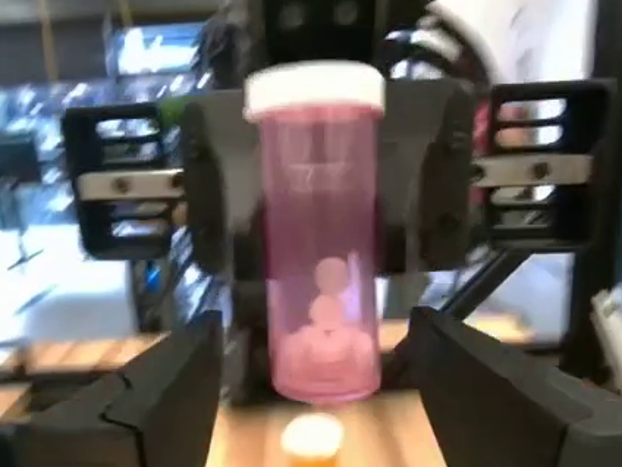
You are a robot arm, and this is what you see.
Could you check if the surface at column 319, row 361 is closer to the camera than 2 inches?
No
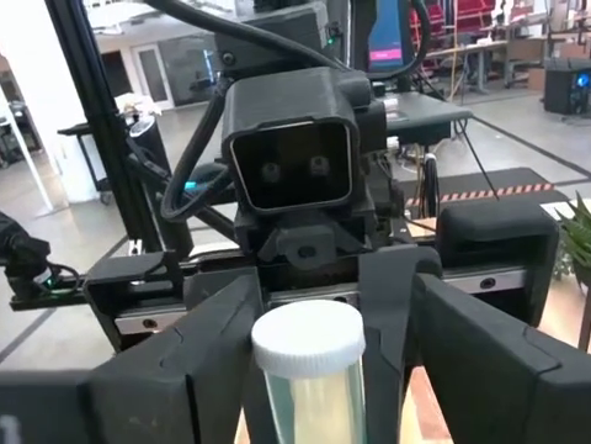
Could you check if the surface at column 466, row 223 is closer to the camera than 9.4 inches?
Yes
